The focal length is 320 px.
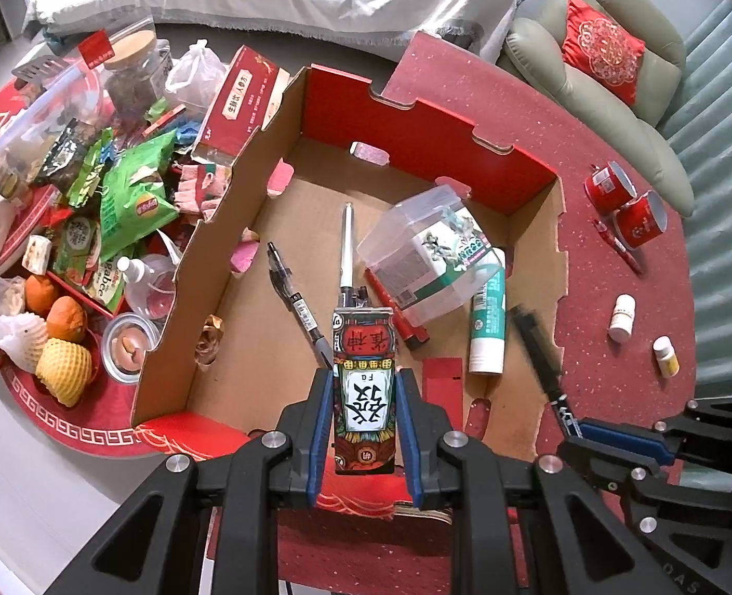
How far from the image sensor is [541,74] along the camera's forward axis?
662mm

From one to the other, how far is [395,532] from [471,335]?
0.587 ft

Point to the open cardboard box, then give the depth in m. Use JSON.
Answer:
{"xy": [423, 121], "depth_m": 0.234}

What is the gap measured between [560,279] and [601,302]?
0.626 feet

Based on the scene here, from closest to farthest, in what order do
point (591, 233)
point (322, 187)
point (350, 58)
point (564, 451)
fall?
point (564, 451) → point (322, 187) → point (591, 233) → point (350, 58)

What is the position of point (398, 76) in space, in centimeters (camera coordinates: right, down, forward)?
(4.3, -29.0, 34.6)

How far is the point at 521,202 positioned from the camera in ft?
0.938

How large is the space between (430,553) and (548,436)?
6.37 inches

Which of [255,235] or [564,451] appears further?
[255,235]

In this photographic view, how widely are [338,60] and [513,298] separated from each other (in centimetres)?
111.3

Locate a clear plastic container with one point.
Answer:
(428,251)

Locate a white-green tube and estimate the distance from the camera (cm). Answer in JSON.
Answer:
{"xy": [488, 324], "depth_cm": 24.5}

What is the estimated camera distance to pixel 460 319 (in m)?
0.269

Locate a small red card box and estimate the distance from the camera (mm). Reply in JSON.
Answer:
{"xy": [364, 360], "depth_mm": 116}

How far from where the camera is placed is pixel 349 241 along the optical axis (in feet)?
0.847

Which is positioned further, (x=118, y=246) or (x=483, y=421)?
(x=118, y=246)

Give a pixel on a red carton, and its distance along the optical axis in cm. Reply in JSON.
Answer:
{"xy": [241, 101], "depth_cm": 43.0}

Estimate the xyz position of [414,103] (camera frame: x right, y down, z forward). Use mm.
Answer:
(39, -155, 220)

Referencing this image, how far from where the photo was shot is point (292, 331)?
0.236m

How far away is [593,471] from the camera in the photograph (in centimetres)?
9.5

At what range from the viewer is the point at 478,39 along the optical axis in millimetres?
691

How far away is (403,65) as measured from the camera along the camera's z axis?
357 mm
